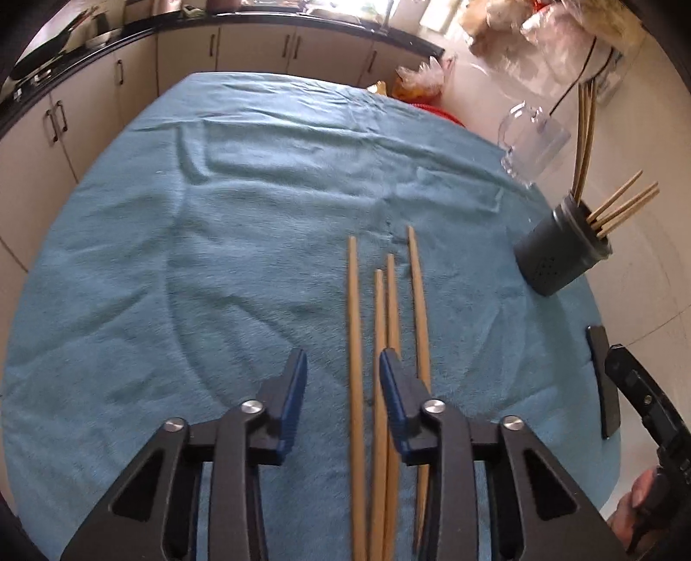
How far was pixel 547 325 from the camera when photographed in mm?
218

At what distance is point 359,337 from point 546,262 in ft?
0.70

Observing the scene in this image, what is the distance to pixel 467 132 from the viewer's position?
1.393 feet

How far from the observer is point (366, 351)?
0.15 meters

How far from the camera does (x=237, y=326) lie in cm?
13.8

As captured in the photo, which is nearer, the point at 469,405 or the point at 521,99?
the point at 469,405

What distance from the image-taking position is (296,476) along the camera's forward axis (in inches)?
4.25

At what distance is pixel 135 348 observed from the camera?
112 mm

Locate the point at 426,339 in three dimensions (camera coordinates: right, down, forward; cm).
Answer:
(5.4, 3.4, 16.4)

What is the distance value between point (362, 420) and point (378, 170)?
0.23m

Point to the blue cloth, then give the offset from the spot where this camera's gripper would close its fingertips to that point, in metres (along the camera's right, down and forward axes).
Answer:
(216, 224), offset (-0.087, -0.078, 0.035)

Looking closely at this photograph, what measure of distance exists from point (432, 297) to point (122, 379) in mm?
210

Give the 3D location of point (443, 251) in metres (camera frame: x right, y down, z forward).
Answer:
(0.086, -0.031, 0.216)

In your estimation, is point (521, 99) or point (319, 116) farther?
point (521, 99)

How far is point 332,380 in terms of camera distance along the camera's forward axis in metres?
0.14

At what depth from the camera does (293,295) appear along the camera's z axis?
158 mm

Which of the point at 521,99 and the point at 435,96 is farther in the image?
the point at 435,96

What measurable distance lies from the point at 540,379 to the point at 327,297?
0.21 m
